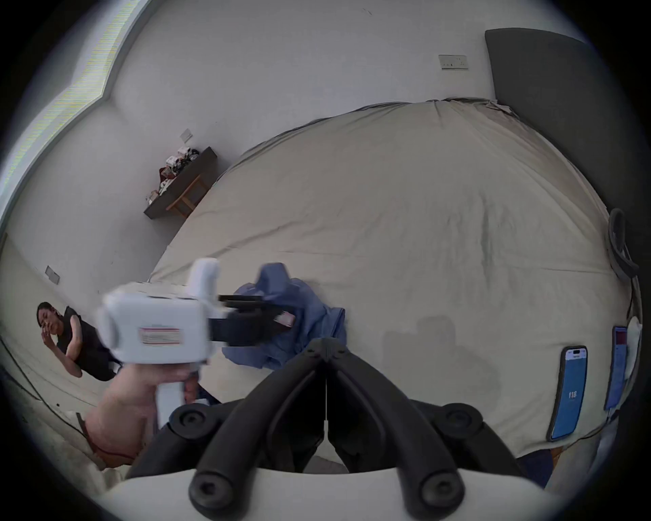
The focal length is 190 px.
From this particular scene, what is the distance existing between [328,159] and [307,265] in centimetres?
47.1

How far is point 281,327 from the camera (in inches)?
9.45

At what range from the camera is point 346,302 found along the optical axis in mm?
318

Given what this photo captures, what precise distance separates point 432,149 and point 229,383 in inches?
31.96

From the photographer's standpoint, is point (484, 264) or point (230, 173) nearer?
point (484, 264)

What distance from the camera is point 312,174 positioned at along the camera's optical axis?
630mm

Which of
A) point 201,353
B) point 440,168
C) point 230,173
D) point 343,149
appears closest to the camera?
point 201,353

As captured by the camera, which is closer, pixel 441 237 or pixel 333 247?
pixel 441 237

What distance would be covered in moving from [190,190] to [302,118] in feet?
3.487

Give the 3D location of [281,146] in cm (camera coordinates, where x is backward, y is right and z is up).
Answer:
(-102.5, -26.7, 69.7)

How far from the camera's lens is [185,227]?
0.944m

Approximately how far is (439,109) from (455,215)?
80.5 cm

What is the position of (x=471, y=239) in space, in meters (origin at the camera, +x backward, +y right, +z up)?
(-0.283, 0.265, 0.039)

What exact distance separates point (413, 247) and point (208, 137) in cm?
190.4

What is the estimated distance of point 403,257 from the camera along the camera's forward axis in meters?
0.323

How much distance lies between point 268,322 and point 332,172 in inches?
20.57

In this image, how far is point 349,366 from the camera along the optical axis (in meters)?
0.078

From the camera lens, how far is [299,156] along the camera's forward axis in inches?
31.06

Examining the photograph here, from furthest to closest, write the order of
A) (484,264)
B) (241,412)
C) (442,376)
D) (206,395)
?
1. (206,395)
2. (484,264)
3. (442,376)
4. (241,412)

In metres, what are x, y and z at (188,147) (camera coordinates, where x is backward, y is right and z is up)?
(-1.338, -1.322, 1.094)

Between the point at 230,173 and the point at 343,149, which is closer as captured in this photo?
the point at 343,149

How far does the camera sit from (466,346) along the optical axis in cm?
20.2

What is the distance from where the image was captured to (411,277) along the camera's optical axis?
11.63 inches
